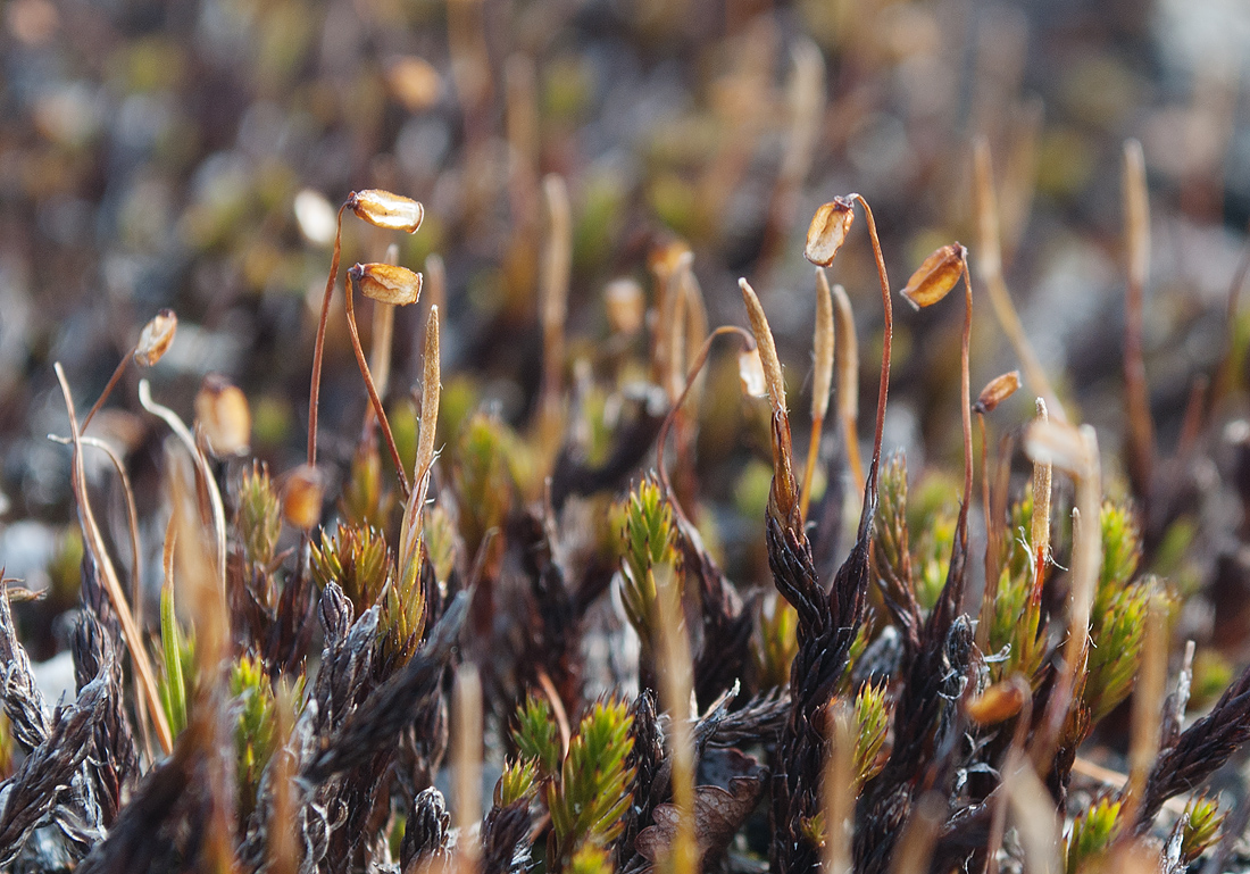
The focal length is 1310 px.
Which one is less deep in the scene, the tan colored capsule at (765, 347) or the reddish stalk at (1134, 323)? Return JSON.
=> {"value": "tan colored capsule"}
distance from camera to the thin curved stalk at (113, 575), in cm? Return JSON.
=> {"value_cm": 5.4}
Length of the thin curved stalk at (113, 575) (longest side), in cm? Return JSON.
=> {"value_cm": 1.6}
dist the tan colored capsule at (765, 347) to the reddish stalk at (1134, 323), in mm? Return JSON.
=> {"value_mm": 31}
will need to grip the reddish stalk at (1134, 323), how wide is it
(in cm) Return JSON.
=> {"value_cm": 0.1}
